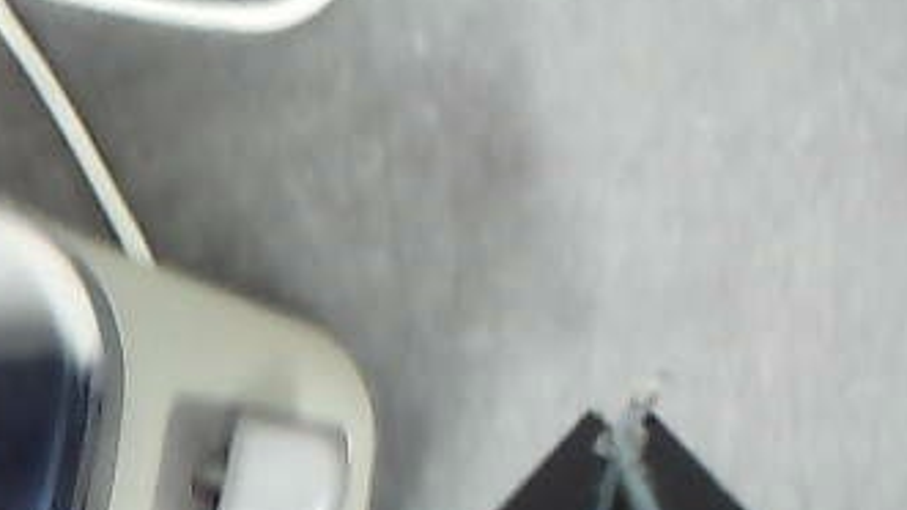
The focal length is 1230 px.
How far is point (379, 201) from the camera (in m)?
0.451
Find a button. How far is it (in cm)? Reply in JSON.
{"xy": [280, 494], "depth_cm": 29.2}
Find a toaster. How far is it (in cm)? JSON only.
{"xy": [36, 453], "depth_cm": 25.1}
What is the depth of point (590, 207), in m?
0.438
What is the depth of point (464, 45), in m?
0.462
